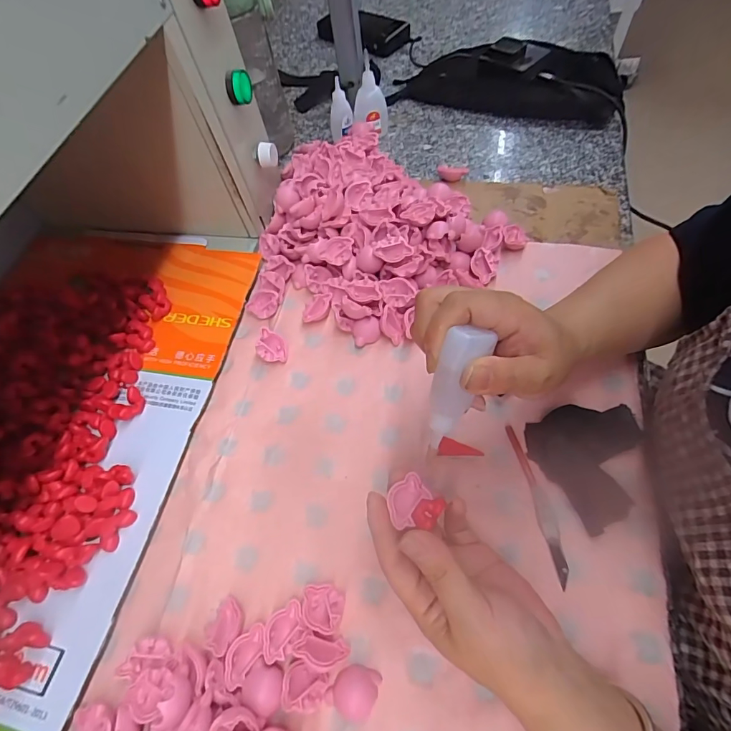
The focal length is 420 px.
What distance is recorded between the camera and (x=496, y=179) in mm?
521

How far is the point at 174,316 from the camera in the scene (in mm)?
436

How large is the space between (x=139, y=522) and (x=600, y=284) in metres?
0.409

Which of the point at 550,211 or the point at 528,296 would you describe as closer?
the point at 528,296

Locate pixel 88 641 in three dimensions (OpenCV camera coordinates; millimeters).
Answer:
(-193, 192, 296)

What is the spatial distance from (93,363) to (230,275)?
0.157 metres

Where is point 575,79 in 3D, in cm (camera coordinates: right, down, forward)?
(28.7, -39.1, 58.1)

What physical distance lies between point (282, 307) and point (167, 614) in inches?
11.10

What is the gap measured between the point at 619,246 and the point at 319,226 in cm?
31.3

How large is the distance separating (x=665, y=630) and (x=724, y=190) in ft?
6.091

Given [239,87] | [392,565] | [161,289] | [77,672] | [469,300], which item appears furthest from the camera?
[161,289]

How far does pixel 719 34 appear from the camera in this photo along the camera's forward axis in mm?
1374

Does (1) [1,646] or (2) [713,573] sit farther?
(1) [1,646]

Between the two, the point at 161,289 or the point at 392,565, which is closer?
the point at 392,565

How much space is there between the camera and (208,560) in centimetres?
32.6

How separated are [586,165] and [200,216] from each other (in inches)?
18.06

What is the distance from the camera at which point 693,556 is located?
0.844ft

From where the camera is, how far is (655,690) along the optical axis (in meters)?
0.263

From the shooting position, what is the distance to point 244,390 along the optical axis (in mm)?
402

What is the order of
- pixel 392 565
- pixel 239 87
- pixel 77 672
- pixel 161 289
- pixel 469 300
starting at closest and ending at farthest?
1. pixel 469 300
2. pixel 392 565
3. pixel 77 672
4. pixel 239 87
5. pixel 161 289

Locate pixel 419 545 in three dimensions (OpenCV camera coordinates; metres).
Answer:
(0.030, 0.100, 0.236)

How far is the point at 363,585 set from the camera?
1.020 ft

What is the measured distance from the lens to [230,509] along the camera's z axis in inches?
13.53
